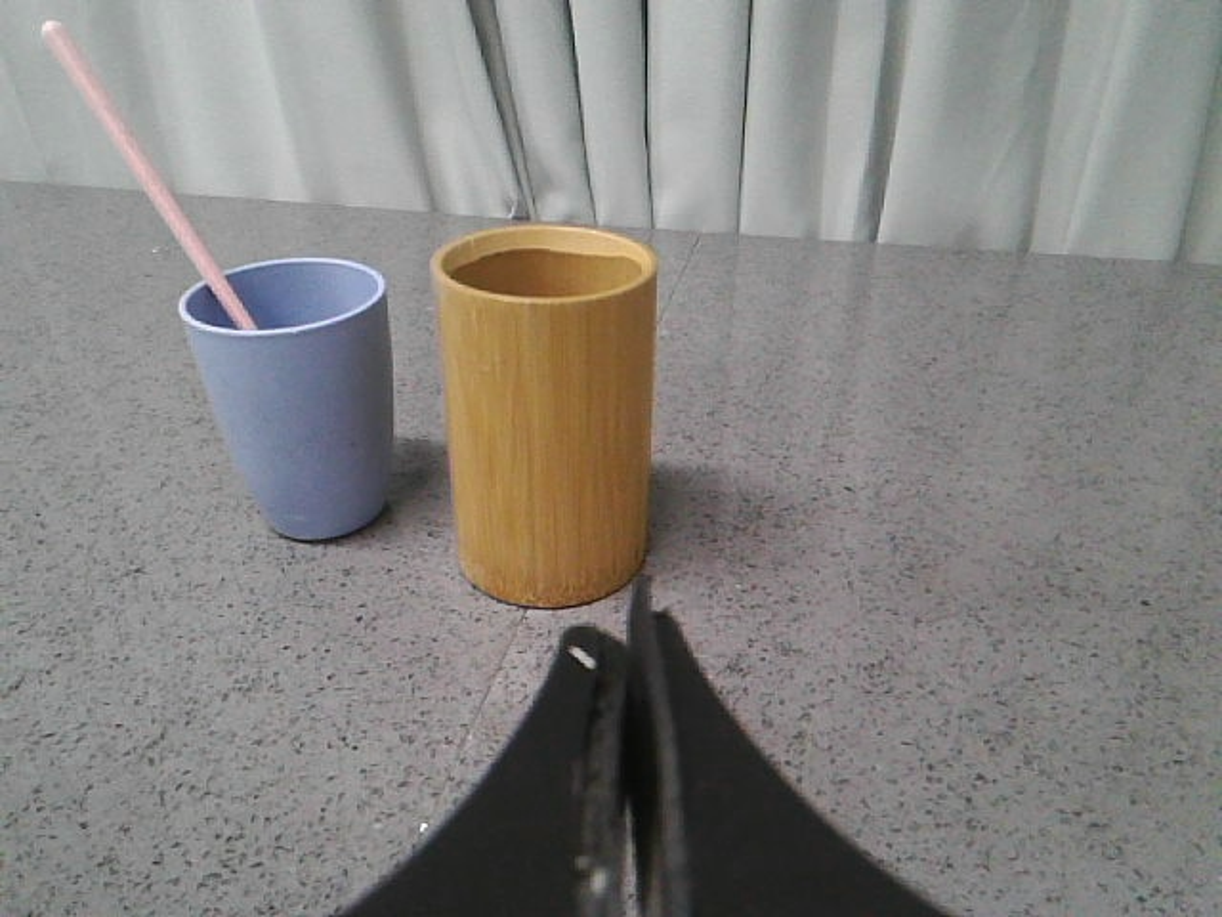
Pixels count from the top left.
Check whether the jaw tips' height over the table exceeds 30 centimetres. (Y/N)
N
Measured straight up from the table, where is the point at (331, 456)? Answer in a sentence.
Its height is 4.7 centimetres.
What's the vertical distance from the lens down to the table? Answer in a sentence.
It's 24.7 centimetres up.
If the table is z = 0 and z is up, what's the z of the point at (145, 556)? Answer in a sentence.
Its height is 0.0 centimetres.
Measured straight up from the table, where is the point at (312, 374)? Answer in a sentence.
Its height is 8.6 centimetres.
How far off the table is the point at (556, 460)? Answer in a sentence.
It's 6.9 centimetres up.
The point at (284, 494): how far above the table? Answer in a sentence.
Its height is 2.9 centimetres.
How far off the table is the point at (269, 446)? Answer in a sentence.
Its height is 5.4 centimetres.
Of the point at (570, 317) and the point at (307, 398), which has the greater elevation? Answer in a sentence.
It's the point at (570, 317).
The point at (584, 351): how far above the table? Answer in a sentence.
Its height is 11.1 centimetres.
